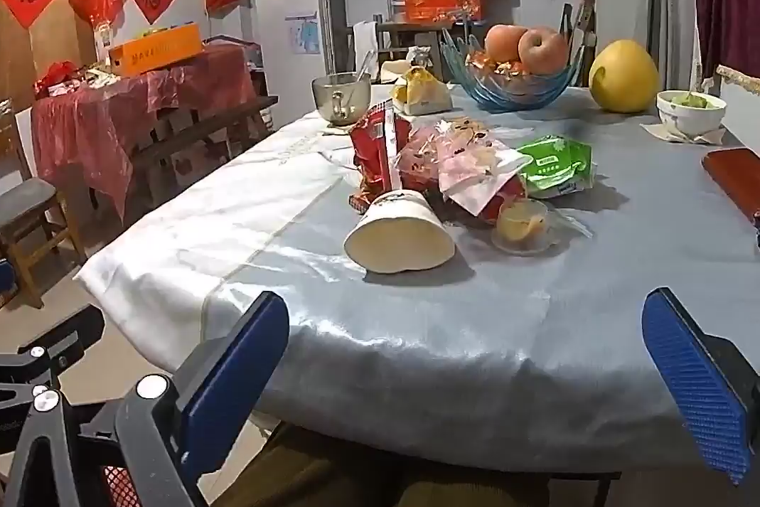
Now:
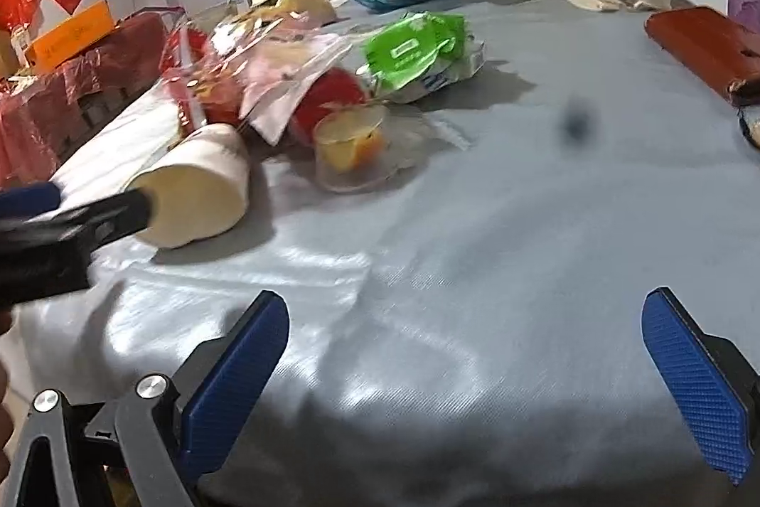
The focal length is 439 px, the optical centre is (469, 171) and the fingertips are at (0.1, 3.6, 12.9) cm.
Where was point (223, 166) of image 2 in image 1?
[440, 224]
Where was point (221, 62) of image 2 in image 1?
[426, 148]
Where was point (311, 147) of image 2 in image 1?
[491, 221]
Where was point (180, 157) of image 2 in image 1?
[411, 213]
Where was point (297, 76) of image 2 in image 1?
[493, 173]
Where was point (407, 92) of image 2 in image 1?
[546, 192]
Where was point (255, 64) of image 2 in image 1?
[445, 153]
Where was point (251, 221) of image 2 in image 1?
[451, 263]
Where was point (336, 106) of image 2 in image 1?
[506, 196]
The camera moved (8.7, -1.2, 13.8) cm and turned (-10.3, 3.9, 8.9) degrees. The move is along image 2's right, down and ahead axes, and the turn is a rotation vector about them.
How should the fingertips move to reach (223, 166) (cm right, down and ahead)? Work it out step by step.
In image 1: (440, 224)
Lens distortion: too large to triangulate
Depth by eye ~ 20.9 cm
Right of the camera ~ -13.2 cm
Down from the camera ~ -0.3 cm
Offset = (right, down, depth) - fingertips = (-13.2, -0.3, 20.9) - (0.1, 3.6, 12.9) = (-13.3, -3.9, 8.0) cm
Between the fingers? no
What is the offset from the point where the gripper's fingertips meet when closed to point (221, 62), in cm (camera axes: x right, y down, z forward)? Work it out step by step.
In image 1: (426, 148)
Lens distortion: too large to triangulate
Depth by eye ~ 24.7 cm
Right of the camera ~ -16.2 cm
Down from the camera ~ -7.1 cm
Offset = (right, down, depth) - fingertips = (-16.2, -7.1, 24.7) - (0.1, 3.6, 12.9) = (-16.3, -10.7, 11.8) cm
Between the fingers? no
